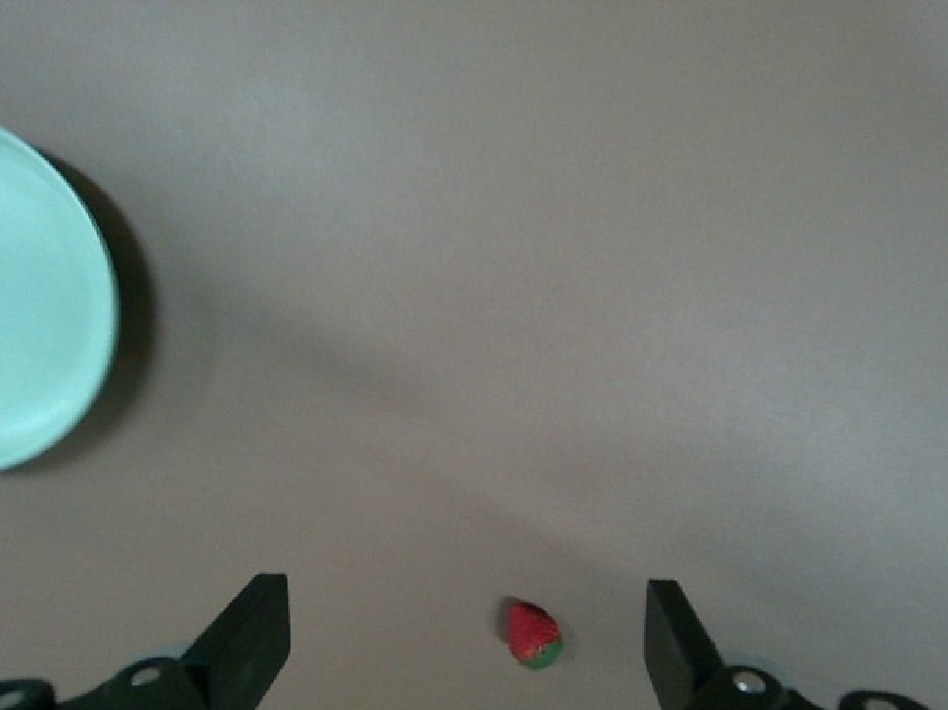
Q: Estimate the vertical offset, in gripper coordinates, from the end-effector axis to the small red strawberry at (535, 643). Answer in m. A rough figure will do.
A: The up/down offset of the small red strawberry at (535, 643) from the tool axis, in the end effector's frame, is 0.10 m down.
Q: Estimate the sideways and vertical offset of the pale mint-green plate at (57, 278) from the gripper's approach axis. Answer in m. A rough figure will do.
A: Go 0.25 m to the left and 0.11 m up.
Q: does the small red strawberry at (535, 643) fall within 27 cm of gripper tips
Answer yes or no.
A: yes
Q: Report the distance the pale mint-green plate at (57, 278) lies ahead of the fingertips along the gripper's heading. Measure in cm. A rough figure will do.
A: 19 cm ahead.
